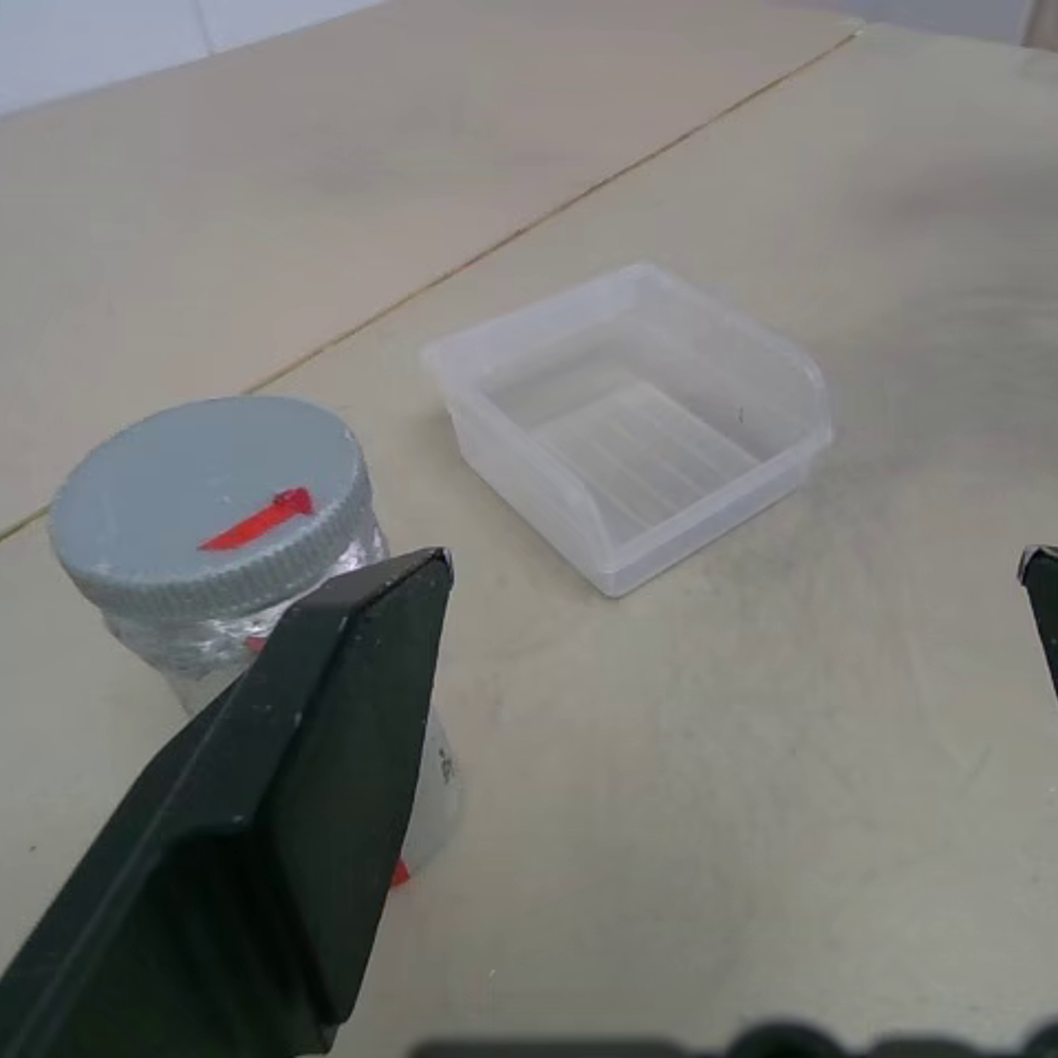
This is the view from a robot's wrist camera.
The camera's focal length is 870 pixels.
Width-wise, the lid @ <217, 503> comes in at 0.047 m.
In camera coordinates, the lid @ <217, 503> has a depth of 0.138 m.
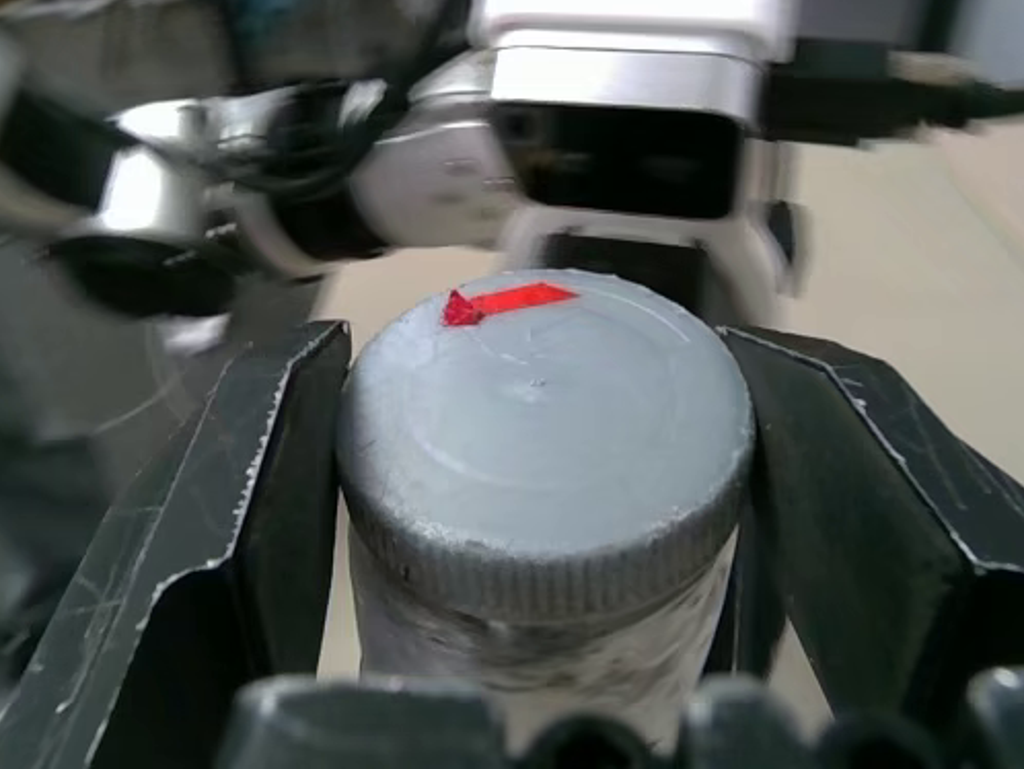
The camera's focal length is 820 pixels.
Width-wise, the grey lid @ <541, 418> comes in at 0.042 m.
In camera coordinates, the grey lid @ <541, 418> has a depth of 0.087 m.
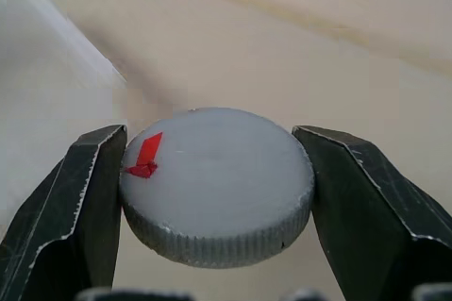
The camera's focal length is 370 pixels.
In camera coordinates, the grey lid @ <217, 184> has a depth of 0.083 m.
